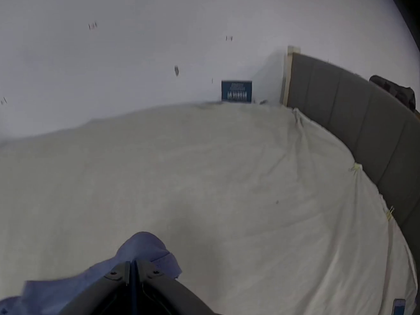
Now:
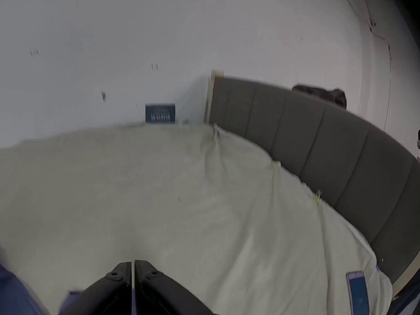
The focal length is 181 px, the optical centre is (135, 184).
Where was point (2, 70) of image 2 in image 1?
[56, 48]
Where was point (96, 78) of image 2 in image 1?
[165, 51]
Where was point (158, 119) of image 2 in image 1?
[234, 97]
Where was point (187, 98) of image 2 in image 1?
[264, 75]
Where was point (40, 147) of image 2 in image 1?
[111, 128]
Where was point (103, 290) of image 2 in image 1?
on the gripper
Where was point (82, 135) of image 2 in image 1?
[157, 115]
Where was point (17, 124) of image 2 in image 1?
[80, 103]
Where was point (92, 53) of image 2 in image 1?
[158, 24]
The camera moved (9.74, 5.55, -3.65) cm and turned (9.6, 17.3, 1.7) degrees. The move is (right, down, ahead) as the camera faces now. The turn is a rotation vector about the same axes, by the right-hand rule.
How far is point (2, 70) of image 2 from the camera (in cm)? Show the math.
In image 1: (56, 48)
Lens distortion: too large to triangulate
Depth by eye ~ 63.7 cm
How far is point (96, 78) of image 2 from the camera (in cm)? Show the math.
In image 1: (165, 51)
Lens distortion: too large to triangulate
Depth by eye ~ 80.3 cm
